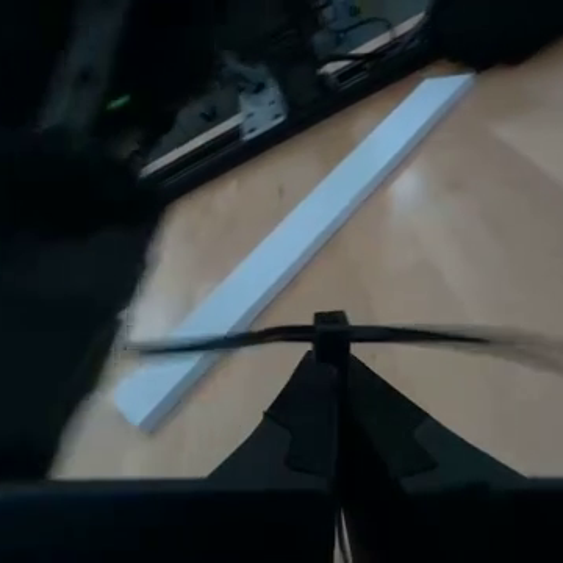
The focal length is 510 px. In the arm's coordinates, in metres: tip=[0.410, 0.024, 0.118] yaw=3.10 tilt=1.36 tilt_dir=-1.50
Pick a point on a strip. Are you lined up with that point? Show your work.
Strip: pixel (155, 388)
Going straight down, the gripper lands at: (339, 374)
Offset right in the picture ≈ -0.159 m
Offset up in the picture ≈ 0.152 m, ignoring height (the point only appears below the landing spot because of the viewpoint)
Picture right, in the arm's axes = (cos(yaw), sin(yaw)) = (cos(3.10), sin(3.10)) = (-0.999, 0.042)
Picture up, in the arm's axes = (-sin(yaw), cos(yaw)) = (-0.042, -0.999)
Move = offset right · picture right + offset up · picture up = -0.159 · (-0.999, 0.042) + 0.152 · (-0.042, -0.999) = (0.152, -0.159) m
Target = tip + move = (0.410, 0.024) + (0.152, -0.159) = (0.562, -0.135) m
Distance to move = √(0.152² + (-0.159)²) = 0.220 m
Lined up (within 0.02 m)? 0.220 ≥ 0.02, so no
